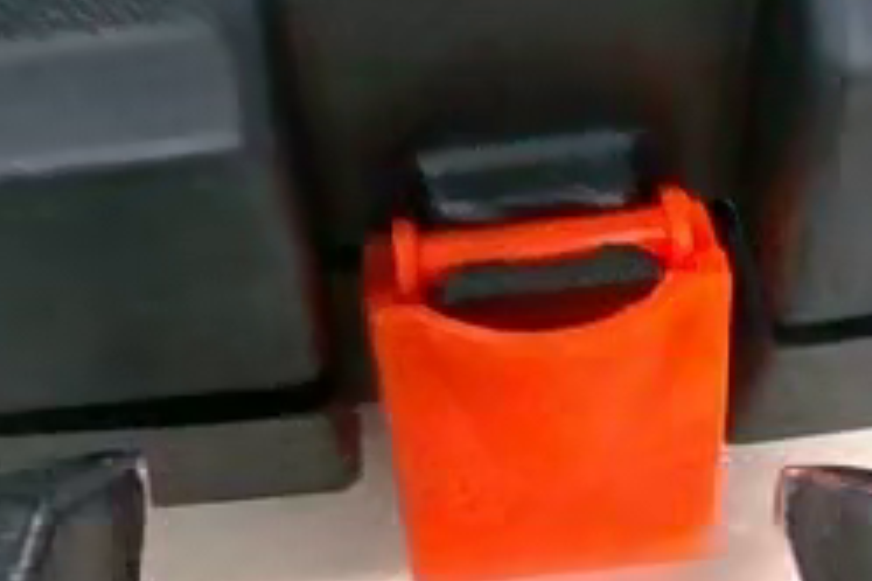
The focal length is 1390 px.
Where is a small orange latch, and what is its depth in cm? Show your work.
Location: (558, 418)
Endpoints: (385, 409), (726, 369)
Apparent size = sqrt((726 - 385)^2 + (409 - 369)^2) = 343 px
Actual size: about 2.5 cm
Depth = focal length * actual size / apparent size = 1390 * 2.5 / 343 = 10.1 cm
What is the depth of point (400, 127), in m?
0.097
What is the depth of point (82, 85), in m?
0.086
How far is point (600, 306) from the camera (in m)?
0.100
